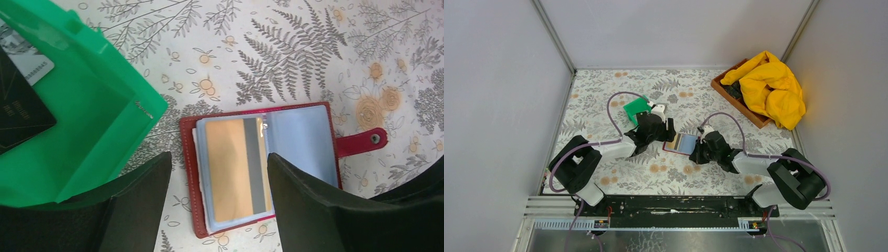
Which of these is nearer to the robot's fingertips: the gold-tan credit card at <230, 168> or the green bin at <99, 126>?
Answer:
gold-tan credit card
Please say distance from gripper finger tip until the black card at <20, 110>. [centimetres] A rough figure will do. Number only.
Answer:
15
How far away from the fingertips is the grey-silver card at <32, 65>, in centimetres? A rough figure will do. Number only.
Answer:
16
